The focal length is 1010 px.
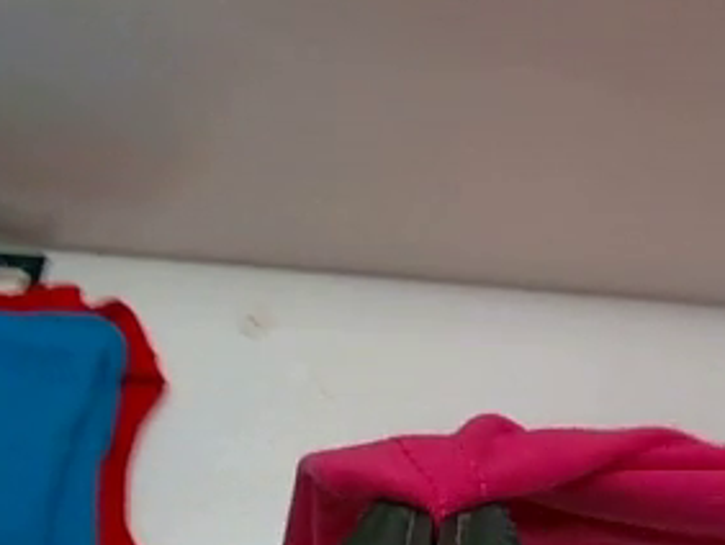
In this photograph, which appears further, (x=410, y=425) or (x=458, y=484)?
(x=410, y=425)

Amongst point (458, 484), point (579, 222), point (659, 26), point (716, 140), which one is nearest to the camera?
point (458, 484)

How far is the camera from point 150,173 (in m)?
0.750

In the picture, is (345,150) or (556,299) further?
(556,299)

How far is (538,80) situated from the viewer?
66.8cm

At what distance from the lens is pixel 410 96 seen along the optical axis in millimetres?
684

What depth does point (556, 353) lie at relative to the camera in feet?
2.517

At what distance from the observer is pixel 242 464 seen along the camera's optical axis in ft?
2.237

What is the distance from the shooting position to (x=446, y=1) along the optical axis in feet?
2.058

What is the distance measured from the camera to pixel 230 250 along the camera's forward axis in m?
0.808

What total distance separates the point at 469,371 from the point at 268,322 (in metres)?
0.153

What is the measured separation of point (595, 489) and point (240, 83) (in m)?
0.563

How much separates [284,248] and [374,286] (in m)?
0.076

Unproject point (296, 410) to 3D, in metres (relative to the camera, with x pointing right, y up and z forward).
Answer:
(-0.045, -0.097, 0.714)

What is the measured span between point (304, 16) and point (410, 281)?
0.240 metres

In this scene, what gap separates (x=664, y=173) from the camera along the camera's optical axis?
0.720 meters

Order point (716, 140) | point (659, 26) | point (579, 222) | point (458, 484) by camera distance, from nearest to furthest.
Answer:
1. point (458, 484)
2. point (659, 26)
3. point (716, 140)
4. point (579, 222)

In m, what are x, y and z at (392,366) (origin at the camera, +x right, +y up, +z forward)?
(0.023, -0.070, 0.746)

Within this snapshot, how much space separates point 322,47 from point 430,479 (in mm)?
555

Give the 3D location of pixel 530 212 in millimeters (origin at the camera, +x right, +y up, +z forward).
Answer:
(127, 45, 758)

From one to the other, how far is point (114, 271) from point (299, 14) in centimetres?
25.6

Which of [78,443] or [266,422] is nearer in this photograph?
[78,443]

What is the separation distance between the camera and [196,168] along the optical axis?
2.445ft
